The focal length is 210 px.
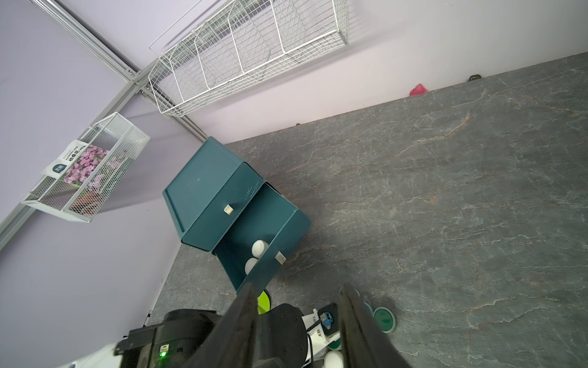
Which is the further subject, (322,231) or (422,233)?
(322,231)

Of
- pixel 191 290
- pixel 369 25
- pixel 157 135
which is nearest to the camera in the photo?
pixel 369 25

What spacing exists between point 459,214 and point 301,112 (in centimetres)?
52.0

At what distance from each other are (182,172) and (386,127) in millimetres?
550

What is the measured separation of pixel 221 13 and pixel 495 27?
0.598 metres

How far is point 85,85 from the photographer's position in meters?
0.634

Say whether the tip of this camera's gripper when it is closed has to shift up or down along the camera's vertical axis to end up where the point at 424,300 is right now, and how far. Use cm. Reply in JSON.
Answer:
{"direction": "down", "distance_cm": 14.0}

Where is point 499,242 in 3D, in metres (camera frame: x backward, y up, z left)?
(-0.340, -0.097, -0.337)

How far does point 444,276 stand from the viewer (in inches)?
13.86

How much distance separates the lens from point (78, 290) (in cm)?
56.9

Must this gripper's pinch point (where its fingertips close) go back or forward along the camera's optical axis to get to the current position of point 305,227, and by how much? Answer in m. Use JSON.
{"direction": "forward", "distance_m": 0.323}

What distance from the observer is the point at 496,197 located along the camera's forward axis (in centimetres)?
37.2

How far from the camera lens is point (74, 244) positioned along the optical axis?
0.572 meters

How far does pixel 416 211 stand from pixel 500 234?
0.414 feet

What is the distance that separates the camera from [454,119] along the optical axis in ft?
1.589

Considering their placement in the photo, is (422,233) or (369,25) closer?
(422,233)

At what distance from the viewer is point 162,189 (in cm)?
78.4

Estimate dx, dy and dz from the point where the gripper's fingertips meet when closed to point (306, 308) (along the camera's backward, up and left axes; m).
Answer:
(-0.338, -0.202, -0.023)

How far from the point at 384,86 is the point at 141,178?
84.1 centimetres

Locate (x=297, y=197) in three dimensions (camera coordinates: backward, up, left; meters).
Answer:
(-0.596, -0.050, -0.006)

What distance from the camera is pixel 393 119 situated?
571 millimetres

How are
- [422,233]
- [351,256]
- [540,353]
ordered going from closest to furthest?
1. [540,353]
2. [422,233]
3. [351,256]

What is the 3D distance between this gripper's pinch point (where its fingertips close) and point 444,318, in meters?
0.365

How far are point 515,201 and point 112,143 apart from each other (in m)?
0.947

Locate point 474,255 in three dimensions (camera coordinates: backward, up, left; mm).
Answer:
(-346, -120, -301)

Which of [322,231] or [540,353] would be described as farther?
[322,231]

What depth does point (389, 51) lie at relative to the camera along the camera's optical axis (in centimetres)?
50.4
